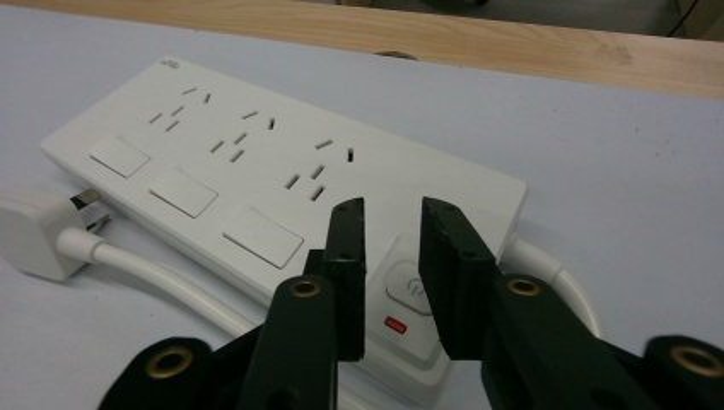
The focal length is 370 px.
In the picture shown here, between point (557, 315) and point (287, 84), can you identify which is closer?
point (557, 315)

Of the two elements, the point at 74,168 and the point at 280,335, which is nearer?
the point at 280,335

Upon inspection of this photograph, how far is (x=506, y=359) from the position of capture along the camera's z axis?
65mm

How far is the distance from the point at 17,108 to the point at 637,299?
359 mm

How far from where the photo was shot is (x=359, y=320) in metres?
0.075

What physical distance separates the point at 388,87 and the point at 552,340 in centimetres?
18.9

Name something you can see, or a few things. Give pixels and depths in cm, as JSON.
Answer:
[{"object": "power button", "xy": [410, 286], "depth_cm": 11.8}]

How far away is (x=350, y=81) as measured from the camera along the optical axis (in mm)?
229

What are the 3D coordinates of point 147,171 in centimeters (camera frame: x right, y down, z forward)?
(-9.3, -1.4, 16.1)

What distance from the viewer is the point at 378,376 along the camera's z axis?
115 mm

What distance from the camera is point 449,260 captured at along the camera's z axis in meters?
0.078

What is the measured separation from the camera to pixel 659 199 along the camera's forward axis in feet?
0.528

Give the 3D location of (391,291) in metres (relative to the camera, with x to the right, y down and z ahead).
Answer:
(0.010, 0.028, 0.118)

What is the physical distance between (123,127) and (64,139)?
0.030 metres

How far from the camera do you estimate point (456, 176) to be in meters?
0.145

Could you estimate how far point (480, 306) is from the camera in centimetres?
7.4

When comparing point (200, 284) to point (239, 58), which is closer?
point (200, 284)

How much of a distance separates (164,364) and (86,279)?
136 mm
